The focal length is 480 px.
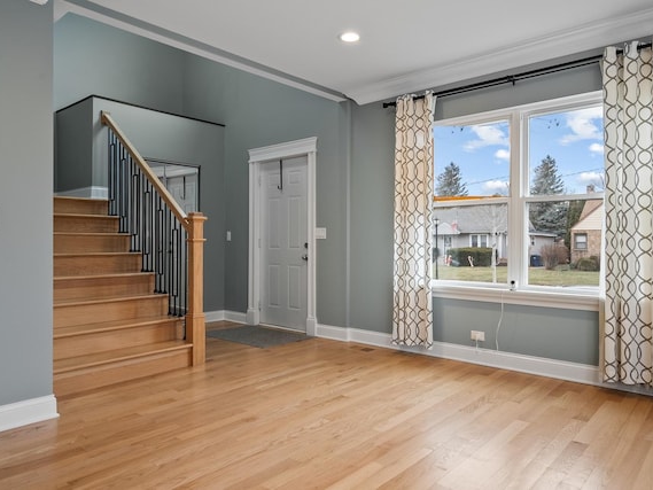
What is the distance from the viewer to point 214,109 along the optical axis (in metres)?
6.60

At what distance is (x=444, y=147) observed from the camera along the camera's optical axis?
4.38 meters

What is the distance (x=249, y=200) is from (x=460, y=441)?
422 centimetres

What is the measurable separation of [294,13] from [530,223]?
2.38 metres

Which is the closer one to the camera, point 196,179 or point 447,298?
point 447,298

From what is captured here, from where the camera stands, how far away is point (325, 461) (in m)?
2.30

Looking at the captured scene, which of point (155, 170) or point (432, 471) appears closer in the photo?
point (432, 471)

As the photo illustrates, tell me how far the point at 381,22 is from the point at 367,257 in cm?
227

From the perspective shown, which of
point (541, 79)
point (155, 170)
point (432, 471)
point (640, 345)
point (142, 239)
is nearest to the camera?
point (432, 471)

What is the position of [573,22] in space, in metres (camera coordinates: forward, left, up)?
(3.27, -1.69, 1.52)

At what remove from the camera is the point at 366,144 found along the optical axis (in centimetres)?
488

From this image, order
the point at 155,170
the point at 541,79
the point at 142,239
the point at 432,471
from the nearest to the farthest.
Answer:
1. the point at 432,471
2. the point at 541,79
3. the point at 142,239
4. the point at 155,170

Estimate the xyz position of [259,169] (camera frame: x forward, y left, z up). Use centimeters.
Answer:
(601, 82, 93)

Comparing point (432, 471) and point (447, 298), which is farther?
point (447, 298)

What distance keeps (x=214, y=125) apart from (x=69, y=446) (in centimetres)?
461

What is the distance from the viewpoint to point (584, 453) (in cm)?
236

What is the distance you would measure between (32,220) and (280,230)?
10.5 ft

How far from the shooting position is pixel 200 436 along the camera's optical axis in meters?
2.60

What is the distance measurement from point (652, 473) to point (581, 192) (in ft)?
6.81

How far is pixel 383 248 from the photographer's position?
4715mm

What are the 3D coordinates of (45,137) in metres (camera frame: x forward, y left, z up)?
(2.86, 1.63, 0.63)

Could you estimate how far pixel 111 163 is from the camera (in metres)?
5.27

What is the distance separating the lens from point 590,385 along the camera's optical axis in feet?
11.3
